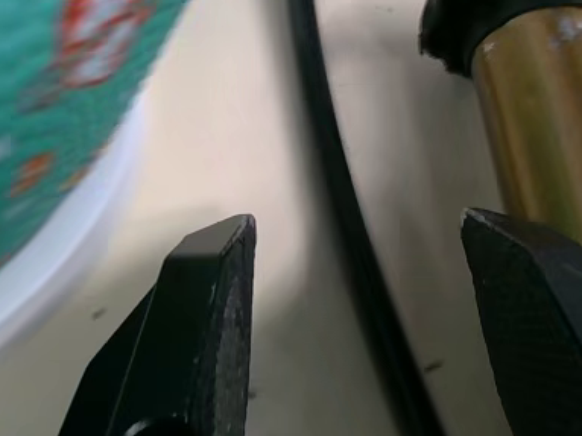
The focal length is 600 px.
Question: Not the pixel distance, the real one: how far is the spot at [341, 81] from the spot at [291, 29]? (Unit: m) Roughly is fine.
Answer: The distance from the spot at [341, 81] to the spot at [291, 29] is 0.02 m.

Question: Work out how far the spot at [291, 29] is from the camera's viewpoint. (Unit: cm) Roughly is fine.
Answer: The z-distance from the camera to the spot at [291, 29] is 14 cm.

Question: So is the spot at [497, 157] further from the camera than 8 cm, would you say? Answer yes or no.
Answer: Yes

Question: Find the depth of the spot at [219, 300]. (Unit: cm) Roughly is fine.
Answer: In this image, the depth of the spot at [219, 300] is roughly 7 cm.

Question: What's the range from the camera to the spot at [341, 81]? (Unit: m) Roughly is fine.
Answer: The camera sees the spot at [341, 81] at a depth of 0.14 m.

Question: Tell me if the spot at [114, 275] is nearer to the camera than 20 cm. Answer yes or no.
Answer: Yes

